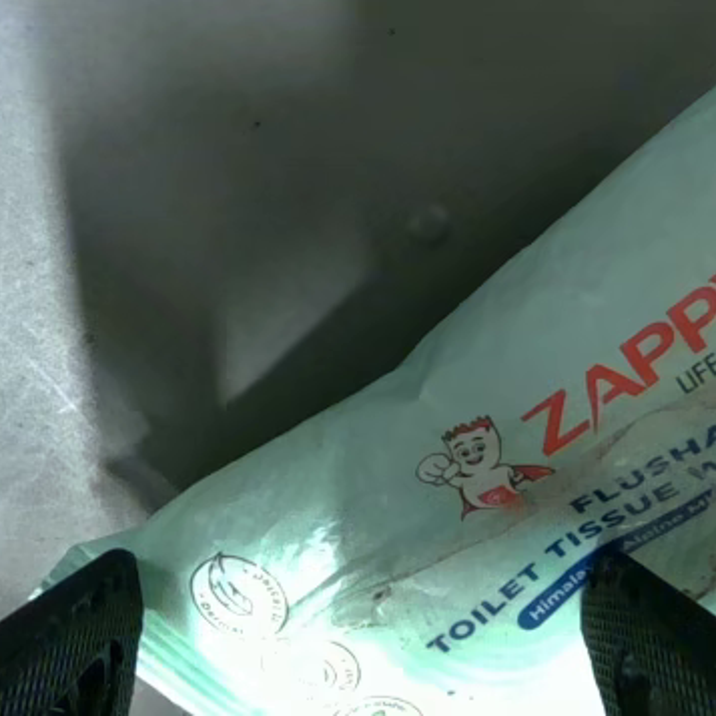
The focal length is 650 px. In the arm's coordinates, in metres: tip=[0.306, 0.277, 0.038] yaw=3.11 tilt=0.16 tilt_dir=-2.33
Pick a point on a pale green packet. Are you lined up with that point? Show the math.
Pale green packet: at (700, 355)
Spot straight below the gripper: (352, 586)
Error right in the picture ≈ 0.043 m
Error up in the picture ≈ 0.037 m
Picture right, in the arm's axes = (cos(yaw), sin(yaw)) = (cos(3.11), sin(3.11)) = (-1.000, 0.032)
Picture up, in the arm's axes = (-sin(yaw), cos(yaw)) = (-0.032, -1.000)
Move = error right * picture right + error up * picture up = 0.043 * (-1.000, 0.032) + 0.037 * (-0.032, -1.000) = (-0.044, -0.036) m
Goal = tip + move = (0.306, 0.277) + (-0.044, -0.036) = (0.262, 0.241) m
Length of the move = sqrt((-0.044)^2 + (-0.036)^2) = 0.057 m
Lined up (within 0.02 m)? 0.057 >= 0.02, so no
